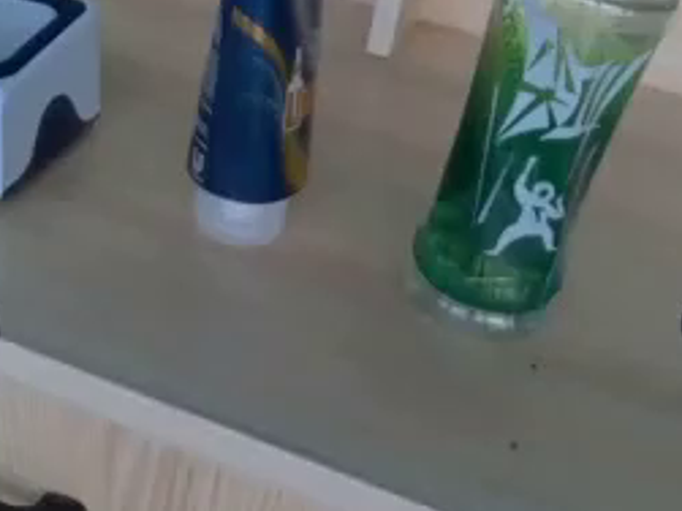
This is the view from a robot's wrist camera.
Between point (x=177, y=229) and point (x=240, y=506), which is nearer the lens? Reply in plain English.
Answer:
Measured from the camera, the closer of point (x=240, y=506) and point (x=177, y=229) is point (x=240, y=506).
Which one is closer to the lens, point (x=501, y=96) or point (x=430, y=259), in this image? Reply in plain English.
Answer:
The nearer to the camera, of point (x=501, y=96) and point (x=430, y=259), is point (x=501, y=96).
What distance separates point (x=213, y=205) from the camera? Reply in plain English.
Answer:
The picture puts point (x=213, y=205) at a depth of 41.0 centimeters.
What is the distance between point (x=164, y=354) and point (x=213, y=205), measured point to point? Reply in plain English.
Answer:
Point (x=164, y=354) and point (x=213, y=205) are 7.9 centimeters apart.
